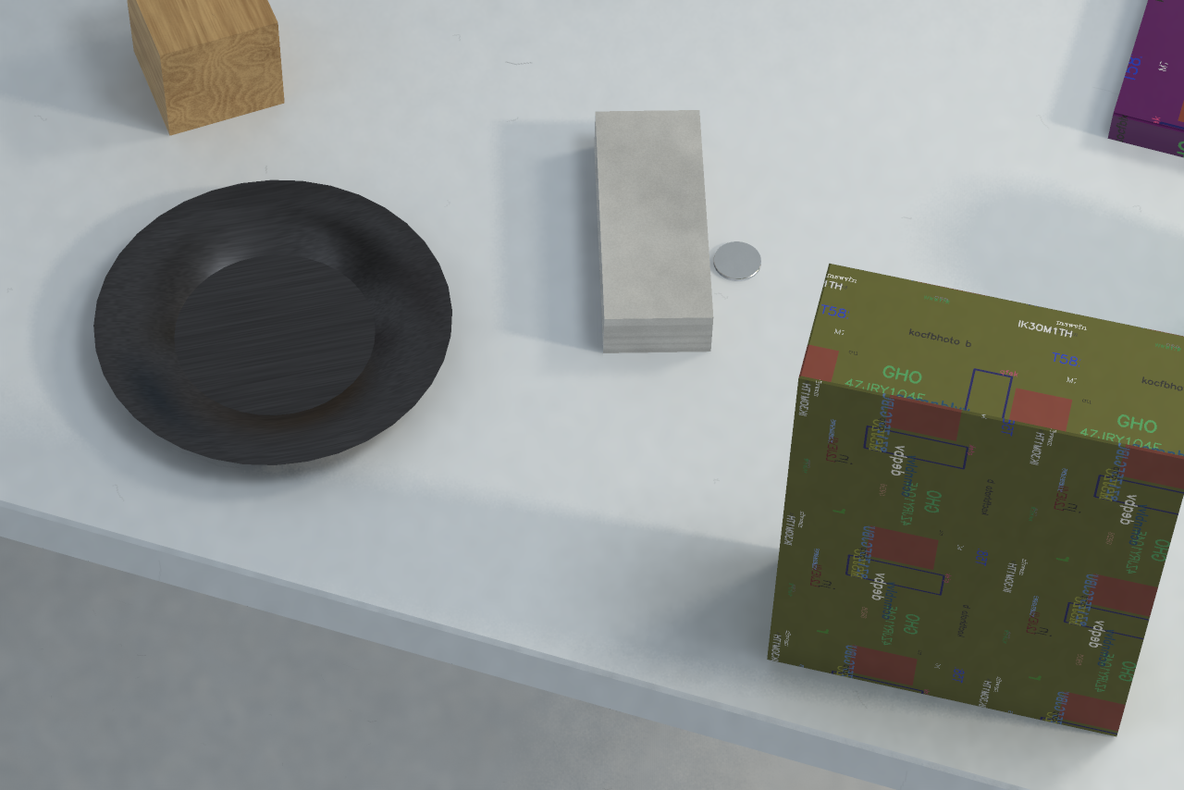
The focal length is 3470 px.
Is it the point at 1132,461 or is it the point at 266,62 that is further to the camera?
the point at 266,62

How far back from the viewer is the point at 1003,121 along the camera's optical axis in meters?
1.711

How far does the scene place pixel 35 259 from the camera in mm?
1649

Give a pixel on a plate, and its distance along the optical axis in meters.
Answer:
(273, 322), 1.625 meters

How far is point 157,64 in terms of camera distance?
65.47 inches

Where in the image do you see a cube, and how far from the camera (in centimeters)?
(207,58), 166.2 centimeters

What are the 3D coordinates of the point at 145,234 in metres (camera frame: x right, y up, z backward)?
(-0.211, 0.076, -1.639)

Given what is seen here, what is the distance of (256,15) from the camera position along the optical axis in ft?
5.459

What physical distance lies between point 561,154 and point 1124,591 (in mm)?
411

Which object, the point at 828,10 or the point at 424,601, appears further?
the point at 828,10

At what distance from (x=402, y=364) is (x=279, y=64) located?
180 mm

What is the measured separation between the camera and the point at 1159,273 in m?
1.657

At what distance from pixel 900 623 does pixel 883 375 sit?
6.29 inches

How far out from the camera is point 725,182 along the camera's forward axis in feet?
5.527

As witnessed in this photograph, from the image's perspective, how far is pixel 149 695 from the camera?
239.1 cm

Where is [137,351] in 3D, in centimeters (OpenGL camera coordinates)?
(-21.0, 2.0, -160.5)

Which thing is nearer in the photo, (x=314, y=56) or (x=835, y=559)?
(x=835, y=559)

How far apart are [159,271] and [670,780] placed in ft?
2.737

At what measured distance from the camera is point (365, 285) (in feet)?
5.370
